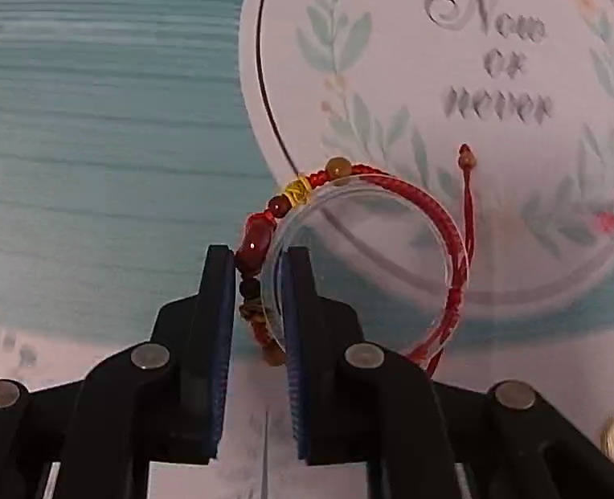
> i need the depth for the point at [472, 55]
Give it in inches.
7.1 inches, roughly.
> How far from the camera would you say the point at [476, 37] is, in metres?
Depth: 0.180 metres.
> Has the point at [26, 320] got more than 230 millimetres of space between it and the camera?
no
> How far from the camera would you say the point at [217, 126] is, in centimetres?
Approximately 16.1 centimetres.
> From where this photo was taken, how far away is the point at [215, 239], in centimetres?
Looks like 15.9 centimetres.
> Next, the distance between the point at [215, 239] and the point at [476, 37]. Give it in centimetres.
Best guess: 13.1 centimetres.
